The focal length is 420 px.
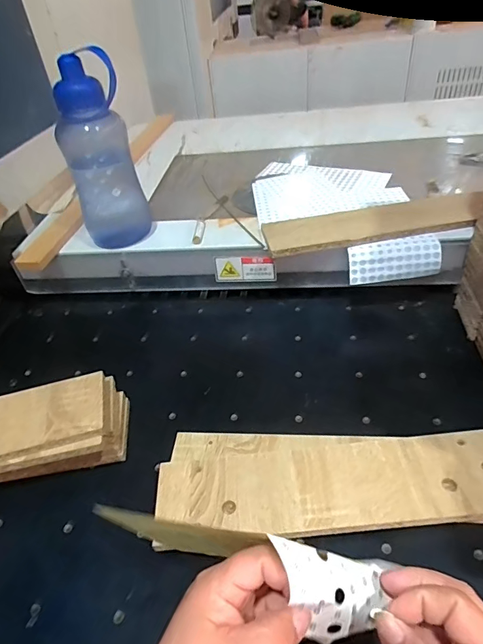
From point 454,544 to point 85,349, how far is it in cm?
56.9

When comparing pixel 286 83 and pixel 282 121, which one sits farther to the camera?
pixel 286 83

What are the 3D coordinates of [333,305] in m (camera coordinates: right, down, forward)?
(0.154, -0.028, 0.702)

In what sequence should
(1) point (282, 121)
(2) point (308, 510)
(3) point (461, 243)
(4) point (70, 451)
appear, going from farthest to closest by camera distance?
1. (1) point (282, 121)
2. (3) point (461, 243)
3. (4) point (70, 451)
4. (2) point (308, 510)

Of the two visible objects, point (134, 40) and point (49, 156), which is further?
point (134, 40)

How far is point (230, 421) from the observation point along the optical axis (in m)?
0.546

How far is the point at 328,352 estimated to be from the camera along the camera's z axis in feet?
2.035

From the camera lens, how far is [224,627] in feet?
0.786

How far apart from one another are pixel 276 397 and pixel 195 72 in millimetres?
2105

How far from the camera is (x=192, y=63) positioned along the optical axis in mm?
2101

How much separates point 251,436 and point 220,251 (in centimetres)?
30.9

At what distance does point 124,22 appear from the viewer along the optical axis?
1.360 m

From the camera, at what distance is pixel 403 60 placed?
84.02 inches

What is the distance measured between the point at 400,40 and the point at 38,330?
2.264m

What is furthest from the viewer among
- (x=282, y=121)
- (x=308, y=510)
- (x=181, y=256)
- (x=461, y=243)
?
(x=282, y=121)

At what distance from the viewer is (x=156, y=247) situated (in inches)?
27.89

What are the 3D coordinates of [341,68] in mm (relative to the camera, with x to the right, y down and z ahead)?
(519, -1319, 2199)

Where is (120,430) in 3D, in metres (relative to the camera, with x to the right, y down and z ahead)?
(-0.150, 0.136, 0.518)

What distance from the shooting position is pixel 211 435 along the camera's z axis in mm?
514

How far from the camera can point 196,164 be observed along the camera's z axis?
977 mm

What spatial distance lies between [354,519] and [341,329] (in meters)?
0.310

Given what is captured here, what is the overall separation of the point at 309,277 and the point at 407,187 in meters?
0.273

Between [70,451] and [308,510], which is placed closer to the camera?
[308,510]
